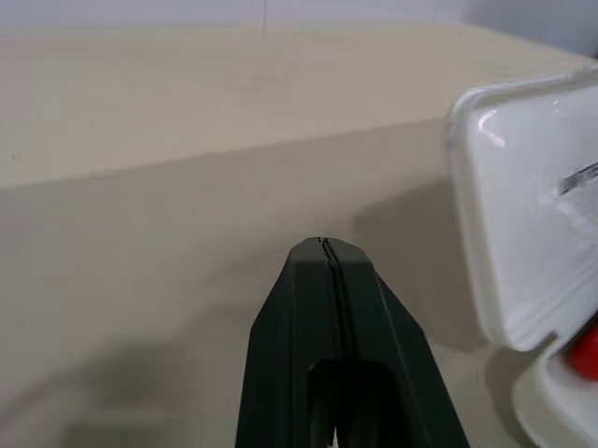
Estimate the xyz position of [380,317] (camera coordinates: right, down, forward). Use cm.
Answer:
(1.4, 1.6, 6.4)

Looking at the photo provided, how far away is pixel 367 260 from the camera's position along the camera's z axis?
7.7 cm

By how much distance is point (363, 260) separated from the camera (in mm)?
77

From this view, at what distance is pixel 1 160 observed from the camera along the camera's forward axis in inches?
8.07

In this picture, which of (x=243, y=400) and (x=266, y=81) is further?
(x=266, y=81)

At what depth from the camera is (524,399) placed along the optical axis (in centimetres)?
11.5

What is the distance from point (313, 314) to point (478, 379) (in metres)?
0.091

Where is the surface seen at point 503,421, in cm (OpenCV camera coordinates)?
(6.4, 6.2, 11.4)

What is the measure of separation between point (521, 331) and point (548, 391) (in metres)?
0.018

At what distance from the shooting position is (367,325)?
62mm

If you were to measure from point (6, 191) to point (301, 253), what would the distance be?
7.26 inches

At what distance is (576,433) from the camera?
0.105 metres

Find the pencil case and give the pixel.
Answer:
(523, 205)

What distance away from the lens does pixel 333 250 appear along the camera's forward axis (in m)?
0.083

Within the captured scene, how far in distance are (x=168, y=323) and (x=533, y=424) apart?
0.120 m

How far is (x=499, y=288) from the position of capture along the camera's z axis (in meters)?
0.119

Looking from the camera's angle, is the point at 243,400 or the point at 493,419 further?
the point at 493,419
